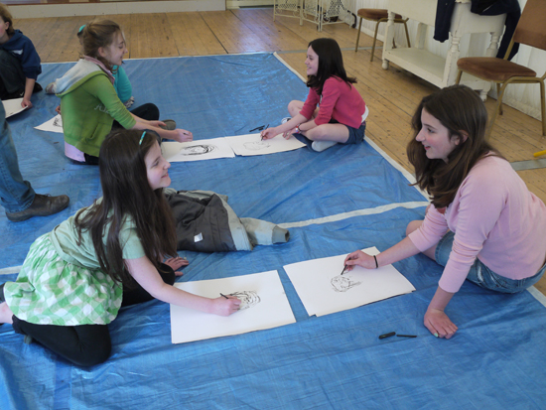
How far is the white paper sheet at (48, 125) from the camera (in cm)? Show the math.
Endpoints: (34, 127), (62, 127)
Actual size ≈ 20.3 cm
Size in pixels = 62 - 34 = 28 px
Focal length ≈ 420 px
Depth = focal length × actual size / size in pixels = 420 × 20.3 / 28 = 304.5 cm
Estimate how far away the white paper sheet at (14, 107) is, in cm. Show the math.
Endpoints: (5, 111), (26, 106)
Actual size ≈ 17.0 cm
Size in pixels = √((26 - 5)² + (111 - 106)²) = 22 px
Depth = focal length × actual size / size in pixels = 420 × 17.0 / 22 = 324.5 cm
